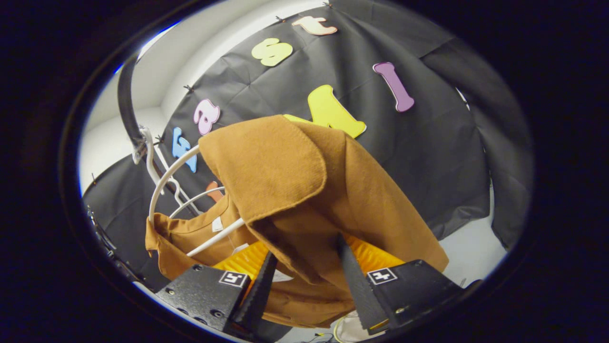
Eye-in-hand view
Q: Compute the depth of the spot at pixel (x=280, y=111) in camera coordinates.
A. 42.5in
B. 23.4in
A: B. 23.4in
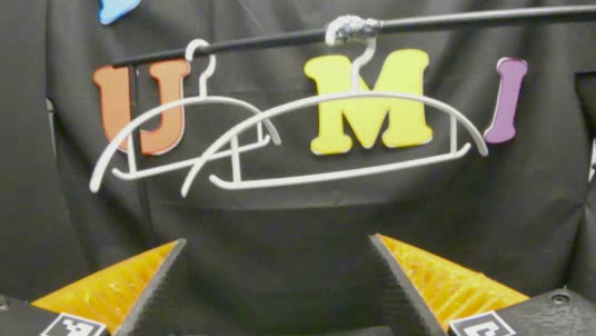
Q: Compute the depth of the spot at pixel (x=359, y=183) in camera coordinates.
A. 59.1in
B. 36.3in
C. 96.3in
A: B. 36.3in
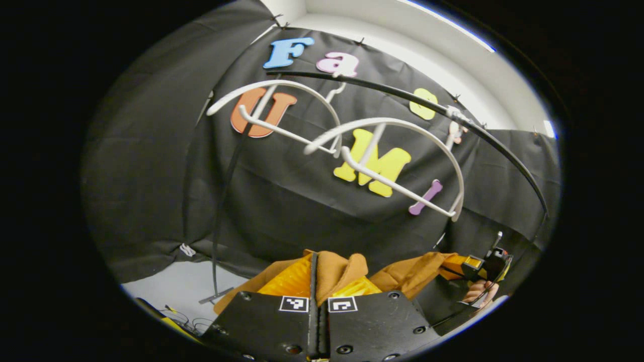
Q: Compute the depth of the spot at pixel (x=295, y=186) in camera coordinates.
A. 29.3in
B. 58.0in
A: A. 29.3in
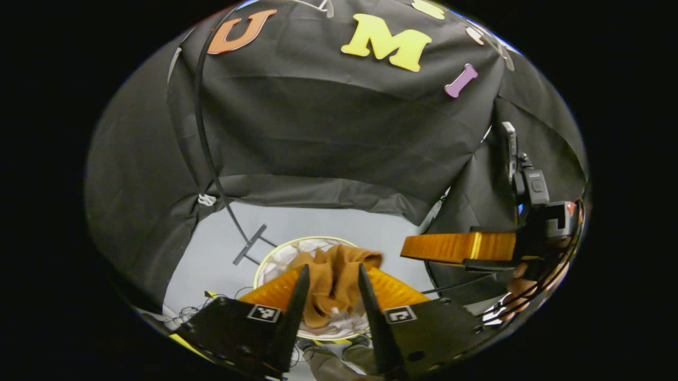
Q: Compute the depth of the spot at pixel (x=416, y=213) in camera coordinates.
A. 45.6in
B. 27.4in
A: A. 45.6in
